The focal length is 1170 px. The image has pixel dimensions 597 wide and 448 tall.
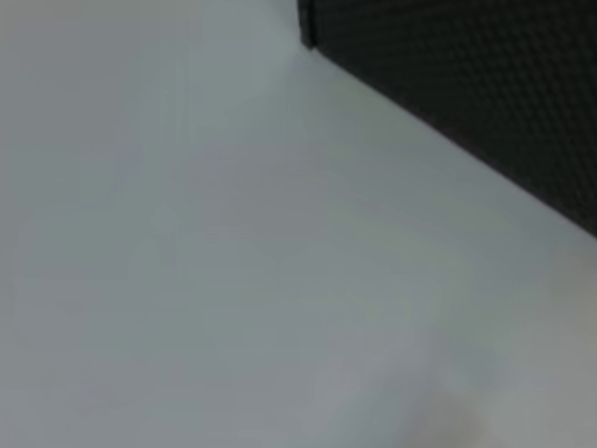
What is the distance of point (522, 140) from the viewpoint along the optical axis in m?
0.185

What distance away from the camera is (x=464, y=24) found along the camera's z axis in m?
0.161

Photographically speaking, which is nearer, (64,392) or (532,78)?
(532,78)

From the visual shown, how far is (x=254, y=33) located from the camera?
215 mm

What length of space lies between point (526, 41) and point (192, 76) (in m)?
0.077

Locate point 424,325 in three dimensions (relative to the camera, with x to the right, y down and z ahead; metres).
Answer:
(0.022, 0.018, 0.201)

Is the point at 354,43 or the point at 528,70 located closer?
the point at 528,70

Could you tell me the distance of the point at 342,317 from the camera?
0.202 m

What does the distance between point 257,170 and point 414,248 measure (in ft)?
0.102

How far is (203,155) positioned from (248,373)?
0.131ft

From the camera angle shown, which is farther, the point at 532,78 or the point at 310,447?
the point at 310,447

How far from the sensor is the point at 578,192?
0.190 meters

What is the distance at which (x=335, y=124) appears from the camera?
211 millimetres

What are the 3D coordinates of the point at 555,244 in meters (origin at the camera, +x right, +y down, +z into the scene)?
(0.045, 0.004, 0.204)

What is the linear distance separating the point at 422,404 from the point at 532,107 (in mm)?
56

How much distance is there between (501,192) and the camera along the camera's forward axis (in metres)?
0.207

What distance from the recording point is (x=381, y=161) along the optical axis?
209 mm

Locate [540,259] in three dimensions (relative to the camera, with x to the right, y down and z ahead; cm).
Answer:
(4.2, 0.6, 20.4)

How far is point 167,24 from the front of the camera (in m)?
0.216

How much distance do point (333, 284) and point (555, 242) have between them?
4.0 centimetres
